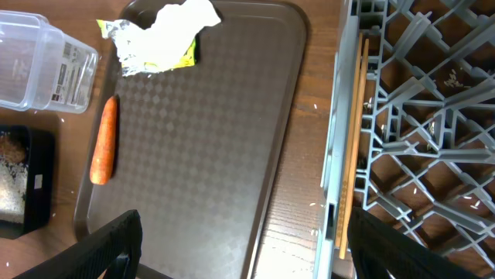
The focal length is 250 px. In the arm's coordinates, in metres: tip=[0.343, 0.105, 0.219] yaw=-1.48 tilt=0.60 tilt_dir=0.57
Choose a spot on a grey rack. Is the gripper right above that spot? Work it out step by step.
Grey rack: pixel (434, 142)
Spot straight below the gripper: (301, 183)
Gap right in the picture ≈ 0.139 m
Gap up in the picture ≈ 0.047 m
Picture right, in the arm's axes = (cos(yaw), sin(yaw)) = (cos(-1.48), sin(-1.48)) = (0.091, -0.996)
Picture up, in the arm's axes = (-sin(yaw), cos(yaw)) = (0.996, 0.091)
Move = gap right × picture right + gap up × picture up = 0.139 × (0.091, -0.996) + 0.047 × (0.996, 0.091) = (0.059, -0.134) m
Goal = tip + move = (0.343, 0.105) + (0.059, -0.134) = (0.402, -0.029) m
Length of the move = √(0.059² + (-0.134)²) = 0.146 m
Lined up (within 0.02 m)? 0.146 ≥ 0.02, so no
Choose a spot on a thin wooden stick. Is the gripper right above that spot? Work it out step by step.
Thin wooden stick: pixel (343, 247)
Spot straight below the gripper: (301, 183)
Gap right in the picture ≈ 0.046 m
Gap up in the picture ≈ -0.065 m
Picture right, in the arm's axes = (cos(yaw), sin(yaw)) = (cos(-1.48), sin(-1.48)) = (0.091, -0.996)
Picture up, in the arm's axes = (-sin(yaw), cos(yaw)) = (0.996, 0.091)
Move = gap right × picture right + gap up × picture up = 0.046 × (0.091, -0.996) + (-0.065) × (0.996, 0.091) = (-0.061, -0.052) m
Goal = tip + move = (0.343, 0.105) + (-0.061, -0.052) = (0.282, 0.053) m
Length of the move = √((-0.061)² + (-0.052)²) = 0.080 m
Lined up (within 0.02 m)? 0.080 ≥ 0.02, so no
